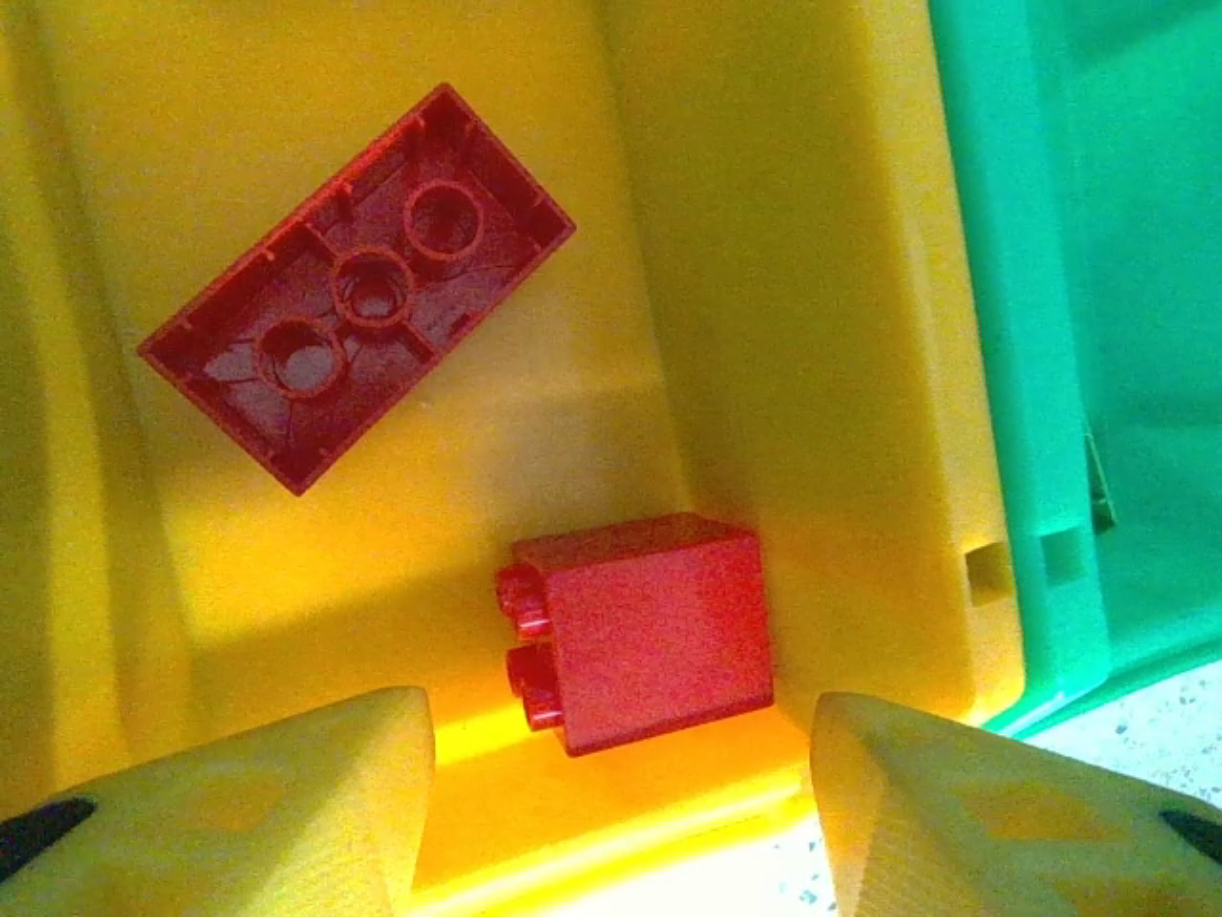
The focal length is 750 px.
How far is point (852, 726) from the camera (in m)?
0.079
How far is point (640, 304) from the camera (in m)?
0.152
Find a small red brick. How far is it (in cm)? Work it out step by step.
Location: (650, 631)
Opposite edges: (508, 656), (766, 609)
Size in the image = sqrt((766 - 508)**2 + (656 - 609)**2) = 262 px
Physical size ~ 4.6 cm
Depth = focal length * physical size / size in the image = 750 * 4.6 / 262 = 13.2 cm
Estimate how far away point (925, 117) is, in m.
0.085
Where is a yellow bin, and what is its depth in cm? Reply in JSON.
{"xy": [800, 285], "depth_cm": 10.4}
